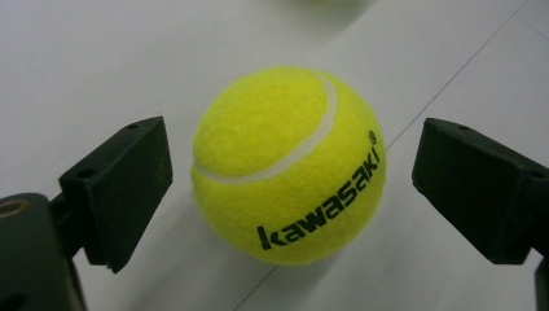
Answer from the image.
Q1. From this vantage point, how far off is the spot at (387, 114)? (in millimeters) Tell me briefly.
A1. Measured from the camera, the spot at (387, 114) is 149 mm away.

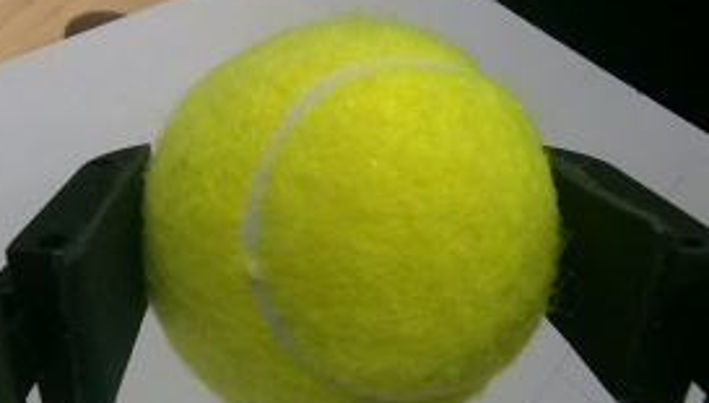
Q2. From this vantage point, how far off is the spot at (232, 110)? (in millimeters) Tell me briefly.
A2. Measured from the camera, the spot at (232, 110) is 86 mm away.

